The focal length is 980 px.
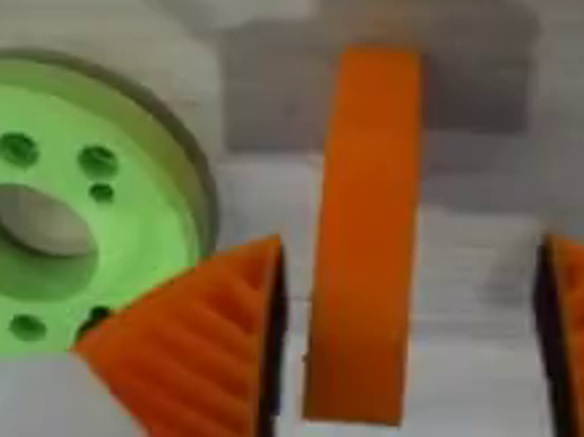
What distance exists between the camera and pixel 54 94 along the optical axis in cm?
23.5

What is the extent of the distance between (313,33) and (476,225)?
0.069 metres

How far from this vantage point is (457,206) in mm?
260

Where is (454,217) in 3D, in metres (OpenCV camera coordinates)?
(0.044, 0.000, 0.262)

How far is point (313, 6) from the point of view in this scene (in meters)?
0.234

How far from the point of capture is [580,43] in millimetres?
230

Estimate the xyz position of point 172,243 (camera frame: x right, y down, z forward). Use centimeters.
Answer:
(-3.0, 0.6, 25.2)

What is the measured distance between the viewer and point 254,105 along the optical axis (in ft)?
0.822

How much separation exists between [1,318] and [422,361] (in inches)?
4.71

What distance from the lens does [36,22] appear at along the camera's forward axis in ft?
0.806

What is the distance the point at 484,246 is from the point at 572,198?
0.091ft

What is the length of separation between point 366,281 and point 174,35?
9.0cm

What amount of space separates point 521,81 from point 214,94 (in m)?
0.077

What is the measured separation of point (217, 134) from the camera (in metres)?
0.257

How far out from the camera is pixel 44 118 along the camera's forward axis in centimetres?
23.7

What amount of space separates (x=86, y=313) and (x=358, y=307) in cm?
10.8

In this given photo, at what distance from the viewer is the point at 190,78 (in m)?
0.249

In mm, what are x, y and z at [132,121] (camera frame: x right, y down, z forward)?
(-38, -24, 242)
